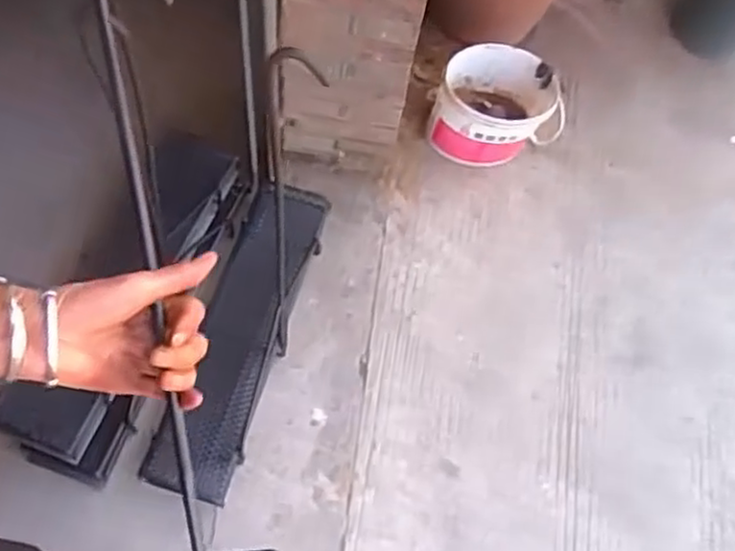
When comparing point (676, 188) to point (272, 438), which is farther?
point (676, 188)

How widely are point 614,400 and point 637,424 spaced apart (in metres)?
0.07

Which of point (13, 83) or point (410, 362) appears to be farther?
point (13, 83)

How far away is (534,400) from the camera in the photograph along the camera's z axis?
1.43 m

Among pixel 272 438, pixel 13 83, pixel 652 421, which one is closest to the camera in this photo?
pixel 272 438

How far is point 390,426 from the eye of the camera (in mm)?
1385

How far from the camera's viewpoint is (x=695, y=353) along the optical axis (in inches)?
62.23

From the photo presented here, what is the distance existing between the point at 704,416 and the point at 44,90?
181.3cm

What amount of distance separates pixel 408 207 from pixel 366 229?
0.368 feet

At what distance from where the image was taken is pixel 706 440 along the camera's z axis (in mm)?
1492

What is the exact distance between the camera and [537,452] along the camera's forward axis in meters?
1.39

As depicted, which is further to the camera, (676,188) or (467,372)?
(676,188)

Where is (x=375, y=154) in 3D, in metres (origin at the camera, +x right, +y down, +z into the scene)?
(0.018, -0.261, 1.535)

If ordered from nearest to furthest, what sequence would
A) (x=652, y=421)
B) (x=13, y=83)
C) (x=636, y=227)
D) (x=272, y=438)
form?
(x=272, y=438) → (x=652, y=421) → (x=636, y=227) → (x=13, y=83)

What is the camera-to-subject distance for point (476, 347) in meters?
1.47

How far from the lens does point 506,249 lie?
1.61 m

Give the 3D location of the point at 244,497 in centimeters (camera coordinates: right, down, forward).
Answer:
(-22.5, 40.5, 130.0)

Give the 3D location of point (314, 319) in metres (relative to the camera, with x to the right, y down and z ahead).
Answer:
(-0.108, 0.089, 1.453)

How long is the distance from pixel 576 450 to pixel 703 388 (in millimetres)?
342

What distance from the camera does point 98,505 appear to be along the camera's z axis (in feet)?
4.04

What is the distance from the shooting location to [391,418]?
54.86 inches

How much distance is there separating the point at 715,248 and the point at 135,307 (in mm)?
1603

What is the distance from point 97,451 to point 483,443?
708mm
